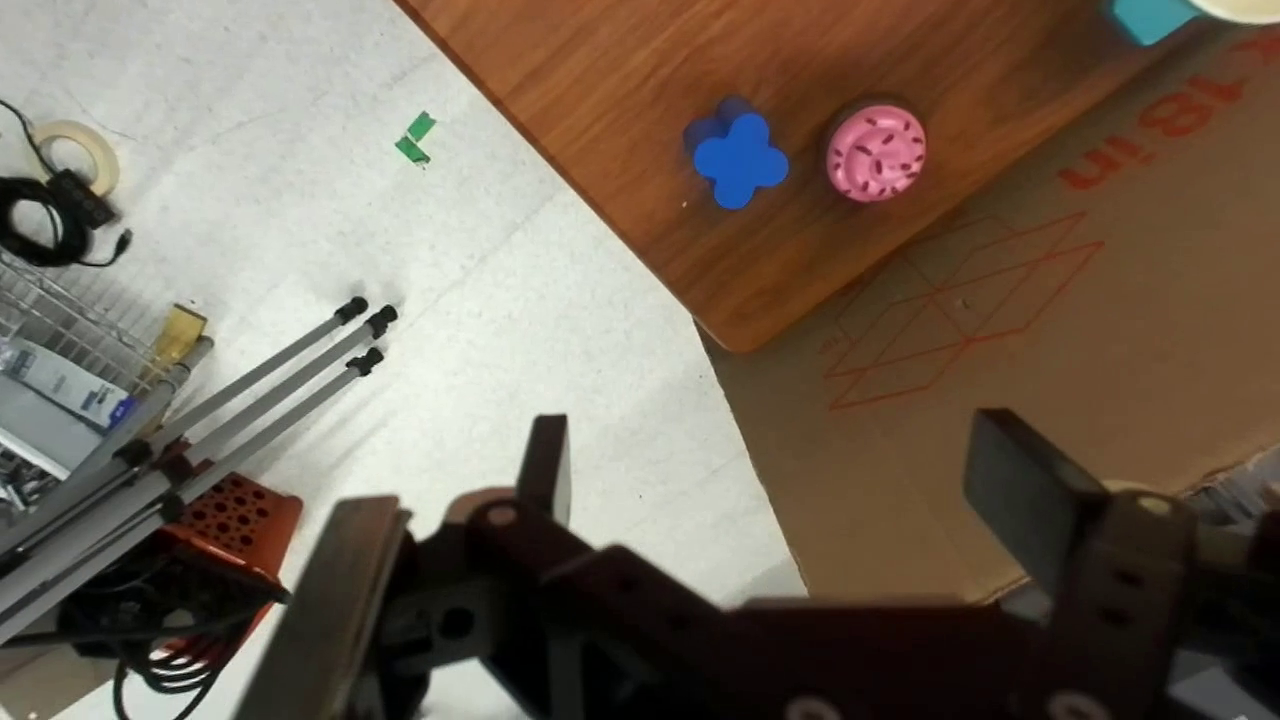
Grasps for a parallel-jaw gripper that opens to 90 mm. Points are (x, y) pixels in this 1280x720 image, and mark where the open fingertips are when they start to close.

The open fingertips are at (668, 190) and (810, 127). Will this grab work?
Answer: Yes

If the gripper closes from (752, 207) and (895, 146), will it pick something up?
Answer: No

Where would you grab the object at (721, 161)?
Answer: [[680, 177], [784, 111]]

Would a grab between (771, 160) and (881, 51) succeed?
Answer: No

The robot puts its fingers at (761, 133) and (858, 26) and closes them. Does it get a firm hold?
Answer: No

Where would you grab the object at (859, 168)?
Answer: [[813, 196], [916, 85]]

